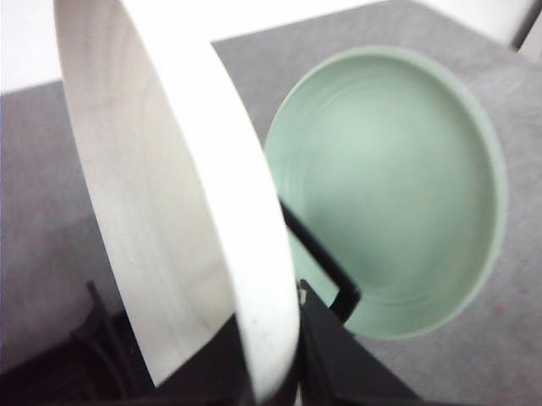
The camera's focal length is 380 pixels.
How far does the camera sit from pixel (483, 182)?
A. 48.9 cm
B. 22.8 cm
B
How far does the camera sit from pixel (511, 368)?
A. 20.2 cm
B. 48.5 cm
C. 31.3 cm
C
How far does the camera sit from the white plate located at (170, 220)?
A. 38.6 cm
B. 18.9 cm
B
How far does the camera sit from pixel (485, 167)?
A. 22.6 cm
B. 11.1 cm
A
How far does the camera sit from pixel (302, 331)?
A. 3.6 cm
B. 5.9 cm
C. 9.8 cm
C
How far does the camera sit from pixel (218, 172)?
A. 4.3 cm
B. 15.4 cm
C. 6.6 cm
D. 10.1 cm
C
